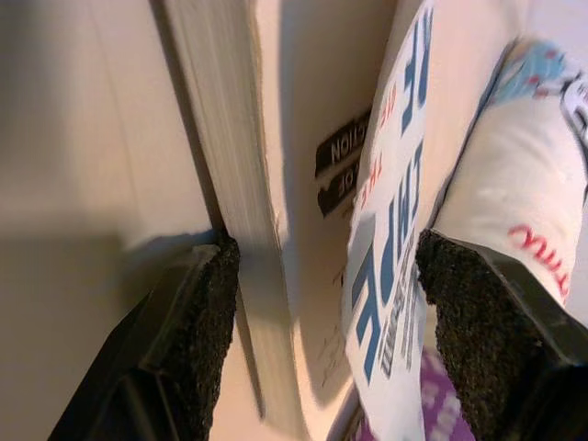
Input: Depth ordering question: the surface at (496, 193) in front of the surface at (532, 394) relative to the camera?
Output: no
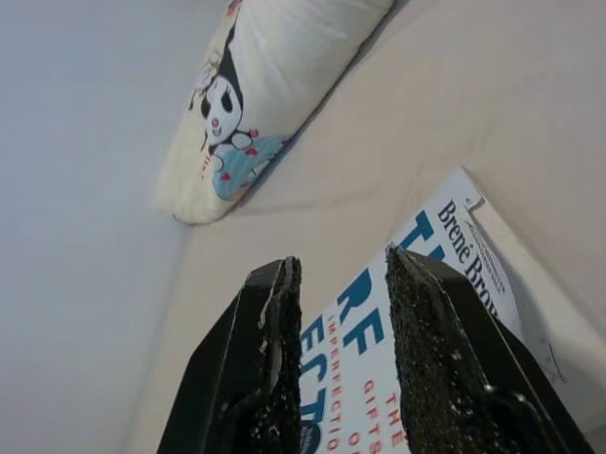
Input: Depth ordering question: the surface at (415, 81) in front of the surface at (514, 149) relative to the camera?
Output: no
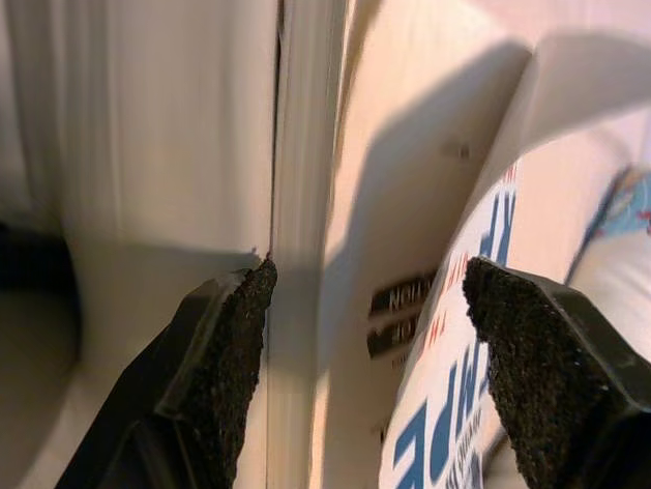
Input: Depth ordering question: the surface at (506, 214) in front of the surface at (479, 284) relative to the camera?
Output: no
